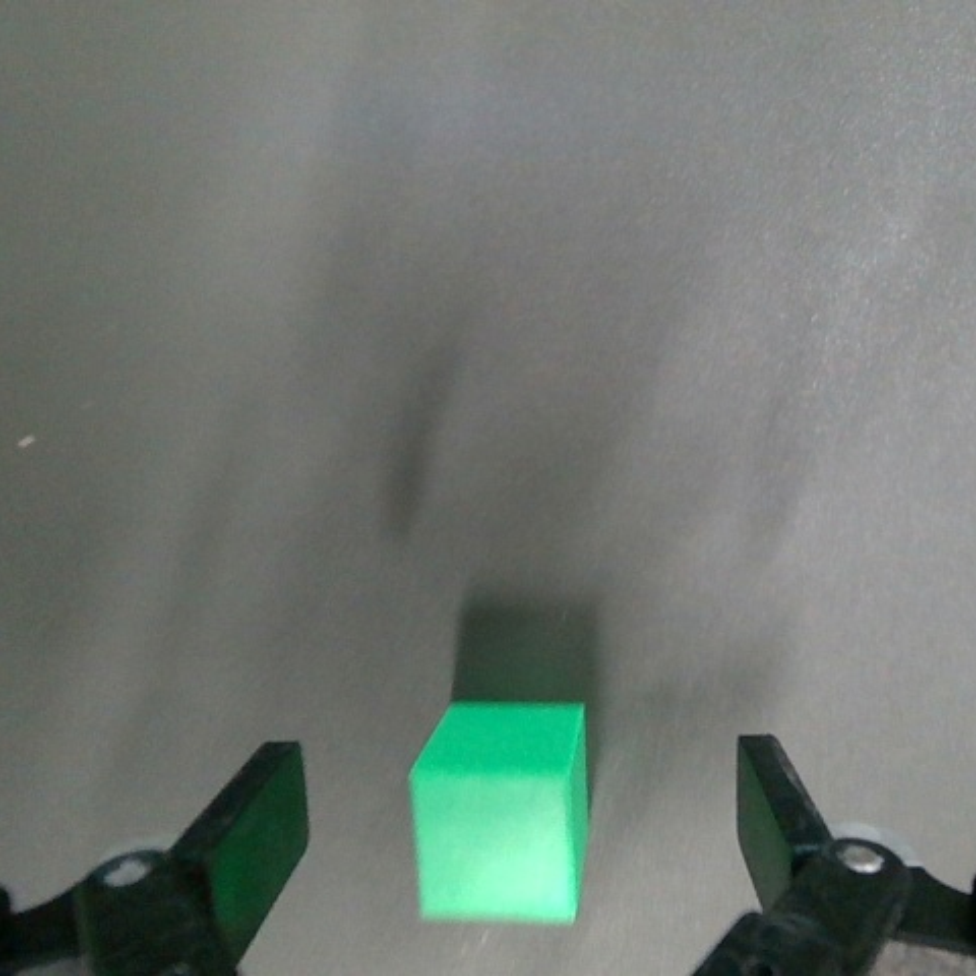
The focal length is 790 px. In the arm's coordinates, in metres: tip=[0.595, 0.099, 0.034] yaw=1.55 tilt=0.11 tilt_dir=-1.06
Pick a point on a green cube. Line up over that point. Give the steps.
Green cube: at (501, 838)
Where the gripper would land: (528, 781)
Error right in the picture ≈ -0.006 m
Error up in the picture ≈ -0.013 m
Picture right, in the arm's axes = (cos(yaw), sin(yaw)) = (cos(1.55), sin(1.55)) = (0.021, 1.000)
Picture up, in the arm's axes = (-sin(yaw), cos(yaw)) = (-1.000, 0.021)
Move = error right × picture right + error up × picture up = -0.006 × (0.021, 1.000) + (-0.013) × (-1.000, 0.021) = (0.013, -0.006) m
New position = tip + move = (0.595, 0.099) + (0.013, -0.006) = (0.608, 0.093) m
Length of the move = √(0.013² + (-0.006)²) = 0.014 m
Lined up already (within 0.02 m)? 0.014 < 0.02, so yes
